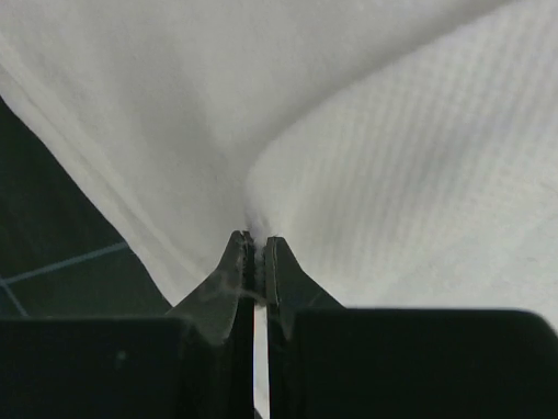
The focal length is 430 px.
Depth to the point at (218, 90), please.
A. 29 cm
B. 16 cm
B
Check whether the distance from the camera to the point at (196, 19) is below 8.2 cm.
A. No
B. Yes
A
What's the distance from my viewpoint to the point at (486, 195)?
A. 17 cm
B. 71 cm
C. 35 cm
D. 8 cm
A
Guess how far the point at (242, 21) is from the lens.
A. 16 cm
B. 26 cm
A
Give me the depth of the point at (45, 52).
A. 24 cm
B. 16 cm
C. 10 cm
B
Find the distance between the point at (411, 76) and the camera.
A. 7 cm
B. 16 cm
B
How far does the camera sit from the point at (550, 111)?
A. 16 cm
B. 33 cm
C. 8 cm
D. 4 cm
A
